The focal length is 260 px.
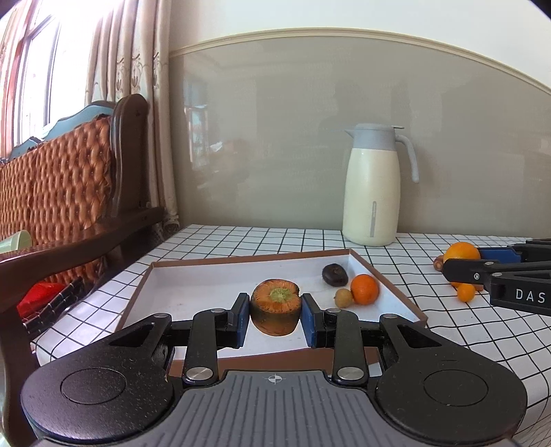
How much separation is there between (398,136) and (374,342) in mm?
542

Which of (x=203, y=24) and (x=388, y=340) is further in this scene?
(x=203, y=24)

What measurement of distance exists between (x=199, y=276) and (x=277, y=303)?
283 millimetres

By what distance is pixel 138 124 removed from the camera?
1.957ft

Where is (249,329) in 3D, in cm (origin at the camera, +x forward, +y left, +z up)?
(30.1, 3.2, -11.2)

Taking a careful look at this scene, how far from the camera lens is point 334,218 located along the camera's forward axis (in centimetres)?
69.2

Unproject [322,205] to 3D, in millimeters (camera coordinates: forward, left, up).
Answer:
(688, -128, 89)

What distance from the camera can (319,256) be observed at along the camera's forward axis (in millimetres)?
422

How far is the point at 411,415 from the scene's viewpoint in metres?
0.041

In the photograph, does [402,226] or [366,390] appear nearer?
[366,390]

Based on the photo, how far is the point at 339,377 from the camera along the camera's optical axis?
60 millimetres

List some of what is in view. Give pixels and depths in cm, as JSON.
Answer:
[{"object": "carrot stump", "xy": [274, 311], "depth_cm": 13.6}, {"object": "dark fruit", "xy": [335, 274], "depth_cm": 39.0}, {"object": "small tan fruit", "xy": [343, 297], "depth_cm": 33.3}, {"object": "shallow brown-edged tray", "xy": [207, 279], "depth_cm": 39.7}, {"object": "checked counter", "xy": [241, 237], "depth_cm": 62.7}]

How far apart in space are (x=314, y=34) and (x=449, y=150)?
493 millimetres

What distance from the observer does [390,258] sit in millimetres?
498

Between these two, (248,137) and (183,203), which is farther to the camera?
(183,203)

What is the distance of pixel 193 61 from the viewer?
2.001 feet

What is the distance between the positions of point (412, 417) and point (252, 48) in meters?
0.788

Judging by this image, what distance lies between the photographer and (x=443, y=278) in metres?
0.399
